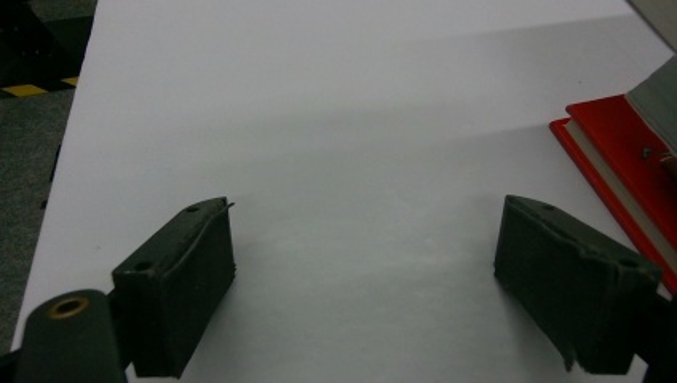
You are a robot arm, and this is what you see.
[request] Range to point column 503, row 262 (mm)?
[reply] 90 mm or so.
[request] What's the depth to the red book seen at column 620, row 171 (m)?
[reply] Roughly 0.106 m.
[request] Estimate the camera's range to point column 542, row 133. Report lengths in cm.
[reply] Around 12.7 cm.
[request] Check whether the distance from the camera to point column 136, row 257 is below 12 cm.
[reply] Yes.
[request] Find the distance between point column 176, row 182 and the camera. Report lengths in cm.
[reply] I'd estimate 11.8 cm.
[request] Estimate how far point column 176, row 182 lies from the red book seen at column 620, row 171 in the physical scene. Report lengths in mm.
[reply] Around 143 mm.
